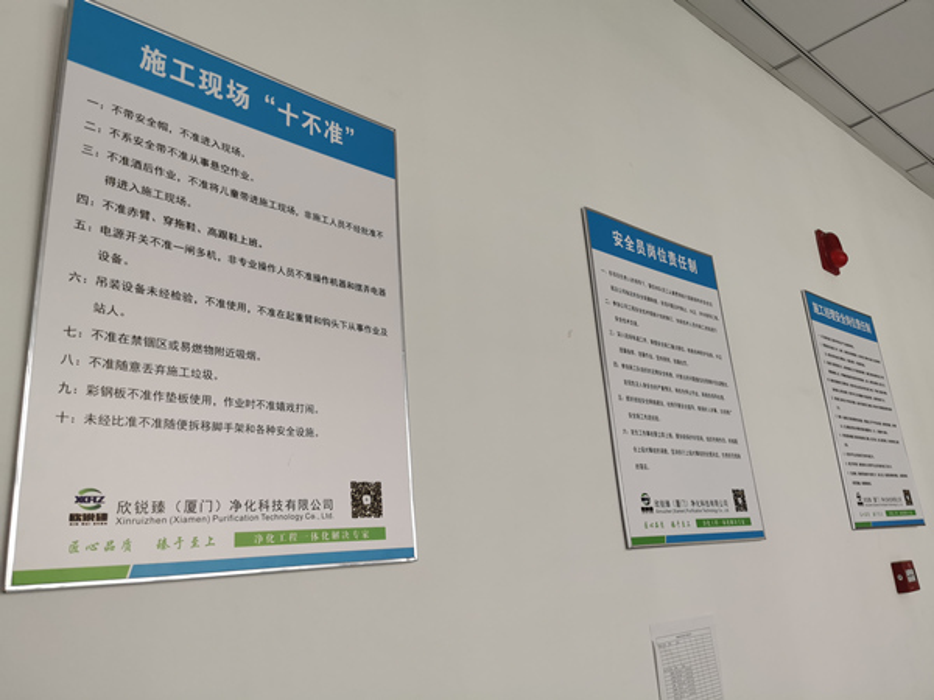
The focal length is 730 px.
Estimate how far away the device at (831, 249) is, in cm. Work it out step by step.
Edges: (826, 231), (837, 276)
True size ≈ 14.9 cm
Size in the image = √((837 − 826)² + (276 − 231)²) = 46 px
Depth = focal length × true size / size in the image = 730 × 14.9 / 46 = 236.5 cm
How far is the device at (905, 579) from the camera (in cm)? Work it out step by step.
Edges: (901, 560), (909, 593)
True size ≈ 9.6 cm
Size in the image = √((909 − 901)² + (593 − 560)²) = 34 px
Depth = focal length × true size / size in the image = 730 × 9.6 / 34 = 206.1 cm
